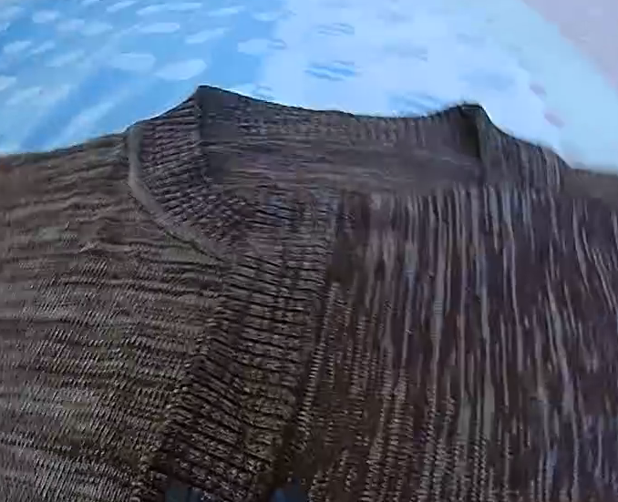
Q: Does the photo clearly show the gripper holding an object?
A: No, the photo does not clearly show the gripper holding anything.
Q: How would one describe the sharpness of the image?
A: Somewhat soft, with limited fine detail
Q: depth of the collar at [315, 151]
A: 23.4 centimetres
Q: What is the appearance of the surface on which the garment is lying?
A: A light blue and white patterned surface
